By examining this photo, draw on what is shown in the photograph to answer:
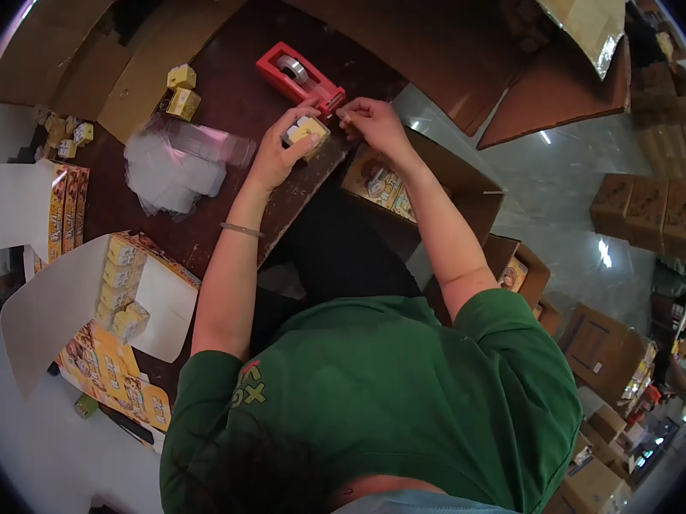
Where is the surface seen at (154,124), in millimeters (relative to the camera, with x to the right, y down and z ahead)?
(-354, -245, 351)

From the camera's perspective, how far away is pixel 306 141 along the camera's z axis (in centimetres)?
31.2

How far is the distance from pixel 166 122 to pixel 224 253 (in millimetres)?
294

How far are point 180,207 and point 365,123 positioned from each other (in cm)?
32.0

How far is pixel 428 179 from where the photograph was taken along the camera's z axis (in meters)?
0.34

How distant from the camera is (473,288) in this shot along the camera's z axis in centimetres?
34.7

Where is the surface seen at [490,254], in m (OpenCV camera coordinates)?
(0.491, -0.005, 0.779)

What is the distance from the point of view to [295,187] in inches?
16.42

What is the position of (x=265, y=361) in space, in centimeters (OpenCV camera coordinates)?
(-8.2, 11.1, 25.5)

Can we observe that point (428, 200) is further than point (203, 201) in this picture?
No

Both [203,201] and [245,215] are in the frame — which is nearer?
[245,215]

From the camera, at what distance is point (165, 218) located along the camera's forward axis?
404mm

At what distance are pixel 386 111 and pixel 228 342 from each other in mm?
384

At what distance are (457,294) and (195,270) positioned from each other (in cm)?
45.2

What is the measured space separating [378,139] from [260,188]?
0.574ft

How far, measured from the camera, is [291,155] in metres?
0.32

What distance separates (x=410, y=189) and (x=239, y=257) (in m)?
0.26

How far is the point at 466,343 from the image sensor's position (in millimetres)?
239

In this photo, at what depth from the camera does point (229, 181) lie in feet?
1.32

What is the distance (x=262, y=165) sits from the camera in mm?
321
